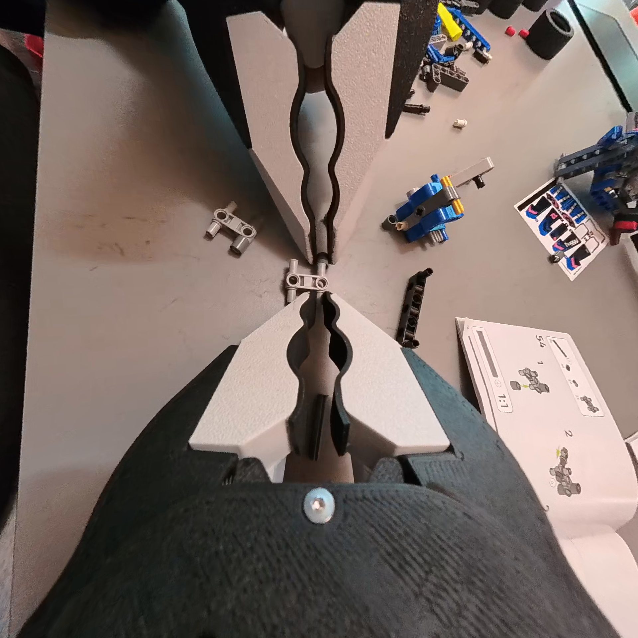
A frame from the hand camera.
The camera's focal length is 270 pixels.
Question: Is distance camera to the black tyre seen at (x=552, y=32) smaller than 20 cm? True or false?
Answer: false

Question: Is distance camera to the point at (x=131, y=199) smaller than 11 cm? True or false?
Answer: false

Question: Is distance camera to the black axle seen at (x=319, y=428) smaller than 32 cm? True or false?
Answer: true

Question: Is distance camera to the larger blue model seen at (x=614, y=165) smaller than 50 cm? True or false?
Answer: true

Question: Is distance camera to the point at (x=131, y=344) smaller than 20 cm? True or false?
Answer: true

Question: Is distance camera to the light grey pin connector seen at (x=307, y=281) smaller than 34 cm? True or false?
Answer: true

